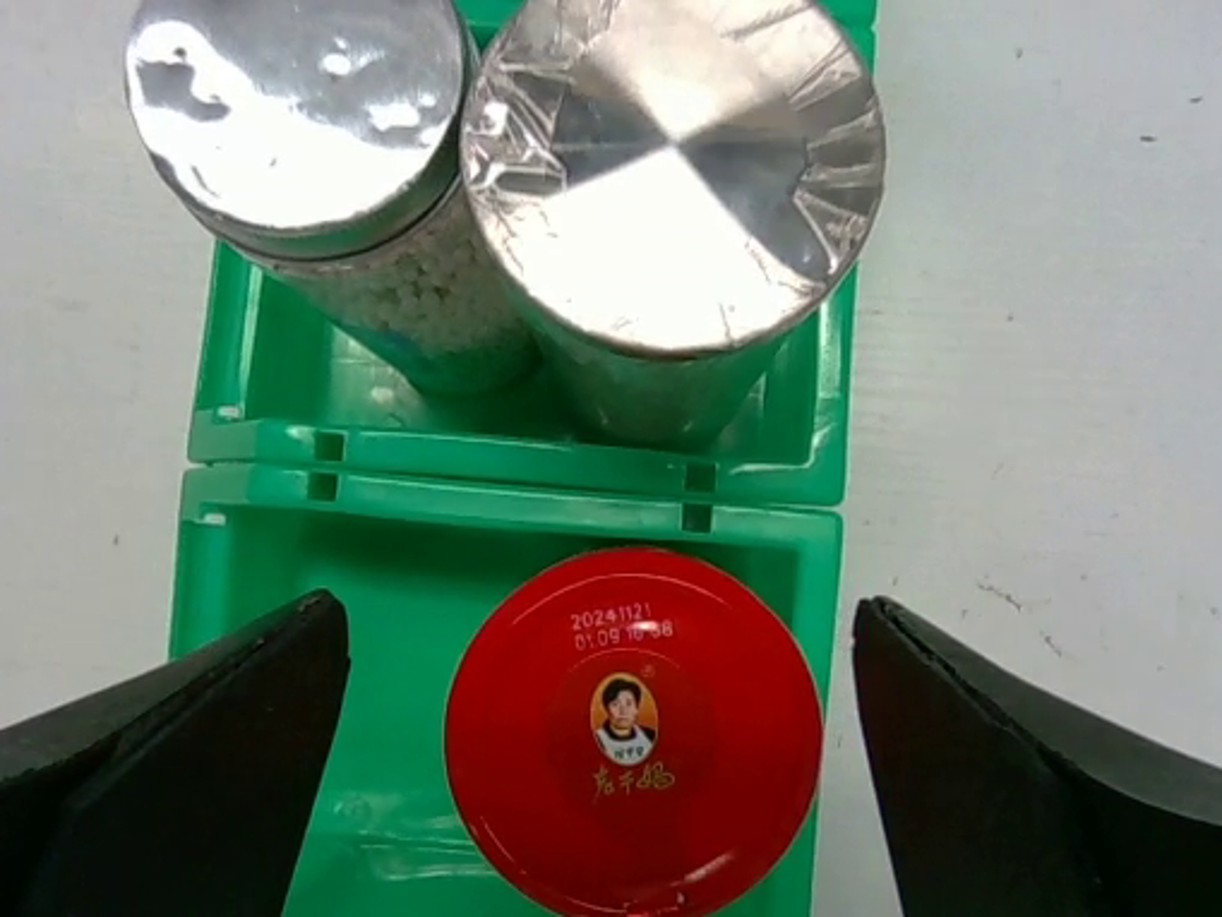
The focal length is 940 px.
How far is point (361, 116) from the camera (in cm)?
15.2
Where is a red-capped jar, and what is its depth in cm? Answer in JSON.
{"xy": [635, 704], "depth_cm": 16.1}
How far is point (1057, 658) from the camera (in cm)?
30.2
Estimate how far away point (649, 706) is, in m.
0.16
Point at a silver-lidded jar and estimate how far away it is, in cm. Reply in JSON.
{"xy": [298, 54], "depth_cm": 15.2}
